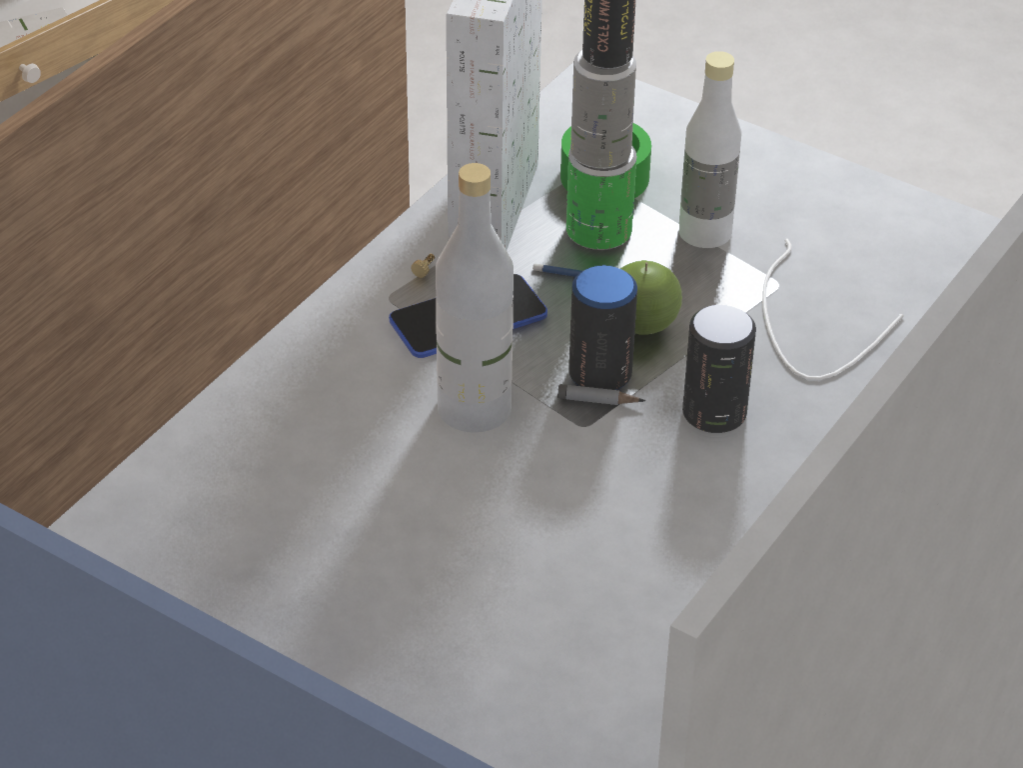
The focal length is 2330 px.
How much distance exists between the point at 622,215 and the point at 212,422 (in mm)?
515

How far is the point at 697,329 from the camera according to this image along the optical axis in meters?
2.30

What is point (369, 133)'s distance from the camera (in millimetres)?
3045

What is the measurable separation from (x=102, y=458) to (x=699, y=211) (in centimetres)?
79.0

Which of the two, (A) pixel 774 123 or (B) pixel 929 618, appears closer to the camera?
(B) pixel 929 618

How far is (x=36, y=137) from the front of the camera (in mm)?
2454

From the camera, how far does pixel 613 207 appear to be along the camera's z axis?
2541mm

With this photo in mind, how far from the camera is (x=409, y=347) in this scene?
2452 millimetres

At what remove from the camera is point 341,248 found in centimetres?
310.0

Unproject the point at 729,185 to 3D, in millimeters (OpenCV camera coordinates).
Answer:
(238, -216, 2539)

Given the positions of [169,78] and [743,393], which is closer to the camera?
[743,393]

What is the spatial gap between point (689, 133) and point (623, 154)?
0.07m

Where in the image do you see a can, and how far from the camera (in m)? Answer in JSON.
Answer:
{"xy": [602, 113], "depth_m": 2.458}

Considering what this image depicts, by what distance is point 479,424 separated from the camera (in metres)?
2.36

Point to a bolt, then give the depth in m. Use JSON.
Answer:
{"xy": [422, 266], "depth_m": 2.533}

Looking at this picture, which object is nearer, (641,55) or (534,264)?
(534,264)

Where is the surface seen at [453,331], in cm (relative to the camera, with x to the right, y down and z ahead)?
(-5.7, -5.1, 228.4)

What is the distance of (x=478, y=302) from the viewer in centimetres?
225.1

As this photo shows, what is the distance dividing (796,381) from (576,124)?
1.182 feet
